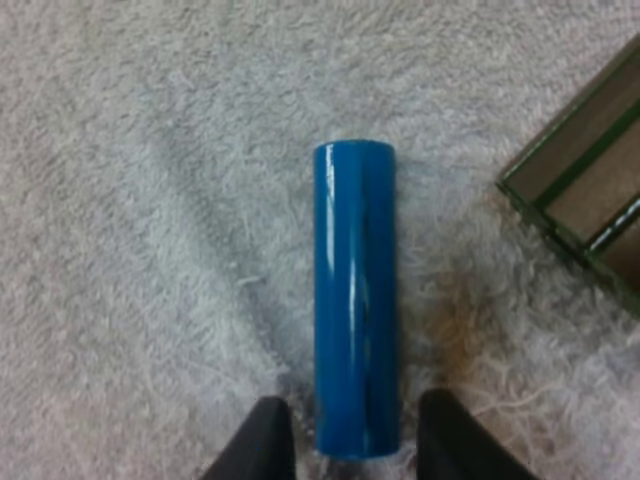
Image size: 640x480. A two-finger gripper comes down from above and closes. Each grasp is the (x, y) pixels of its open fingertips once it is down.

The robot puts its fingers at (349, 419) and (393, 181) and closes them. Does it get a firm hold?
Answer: No

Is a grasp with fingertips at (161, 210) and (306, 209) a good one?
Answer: No

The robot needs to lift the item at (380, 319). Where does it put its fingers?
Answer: [[280, 297], [453, 296]]

